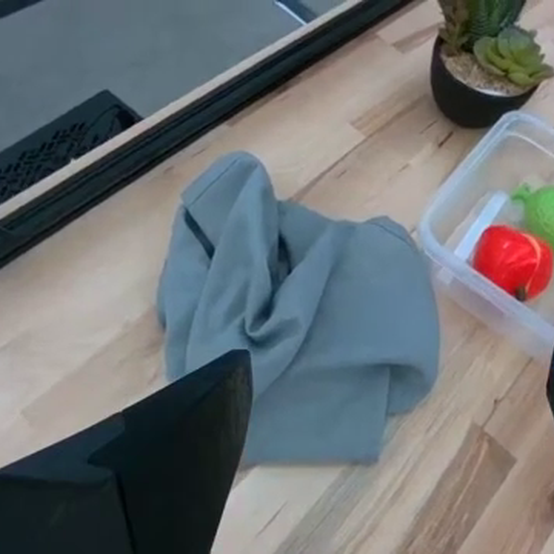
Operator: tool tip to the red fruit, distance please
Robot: 0.274 meters
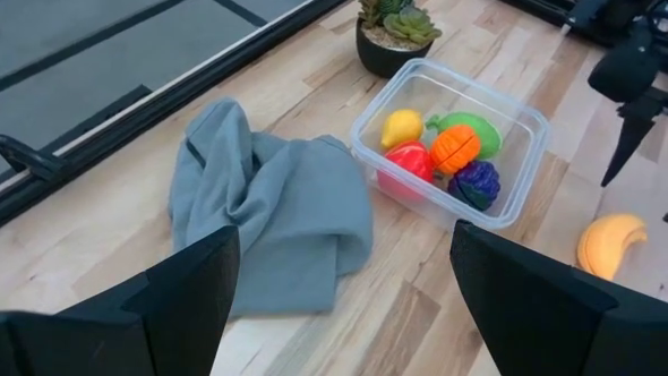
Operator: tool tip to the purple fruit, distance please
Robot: 0.291 meters
